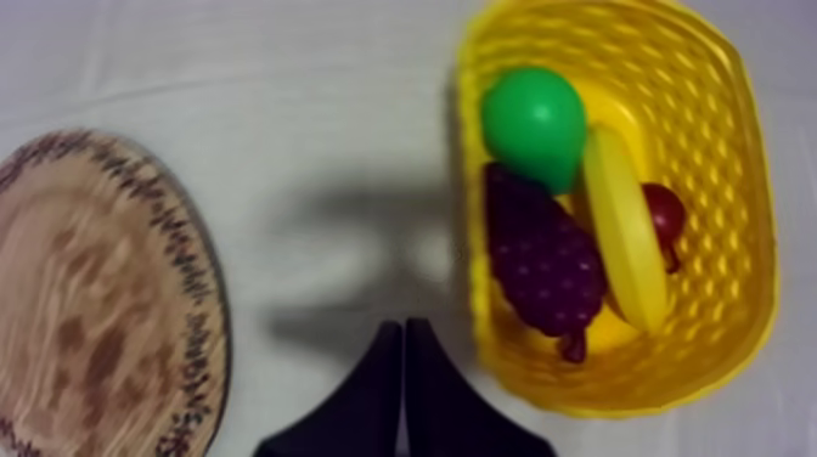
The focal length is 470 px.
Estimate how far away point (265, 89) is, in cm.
31.0
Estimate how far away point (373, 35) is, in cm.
31.7
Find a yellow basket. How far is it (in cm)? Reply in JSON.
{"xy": [730, 181], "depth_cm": 24.6}
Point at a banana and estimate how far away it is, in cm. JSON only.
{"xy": [626, 230], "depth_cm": 25.3}
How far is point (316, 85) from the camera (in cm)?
31.1
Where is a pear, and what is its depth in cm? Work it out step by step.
Position in the image: (535, 122)
Edge pixels: (485, 92), (582, 150)
Apparent size = √((582 − 485)² + (150 − 92)²) = 113 px
Physical size ≈ 6.7 cm
Distance from the camera = focal length × physical size ÷ apparent size = 470 × 6.7 ÷ 113 = 27.9 cm
